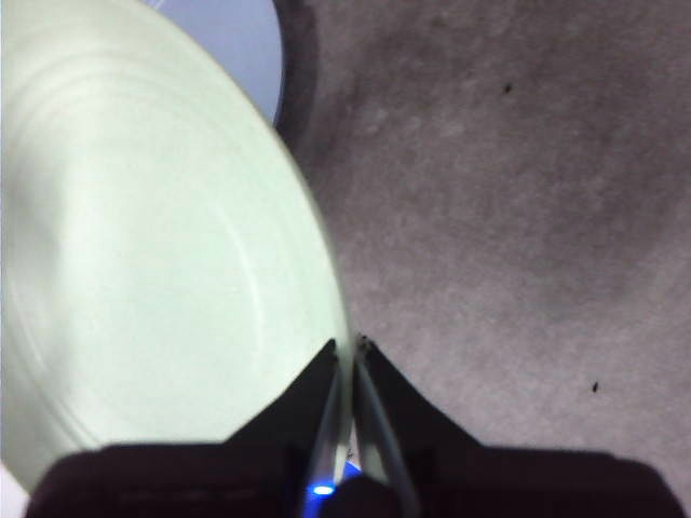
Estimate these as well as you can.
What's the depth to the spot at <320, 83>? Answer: 32.0 cm
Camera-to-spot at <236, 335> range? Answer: 16.7 cm
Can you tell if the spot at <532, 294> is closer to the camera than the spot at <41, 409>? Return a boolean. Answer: false
